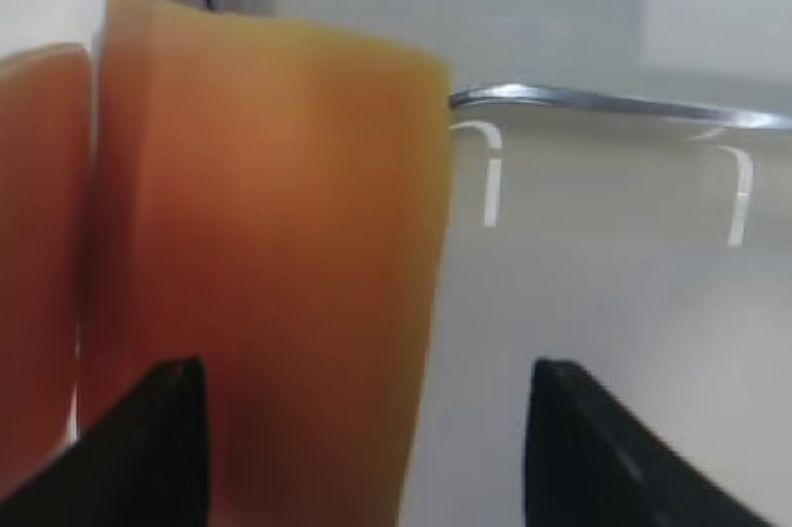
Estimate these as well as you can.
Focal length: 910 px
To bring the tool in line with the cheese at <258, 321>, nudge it left.
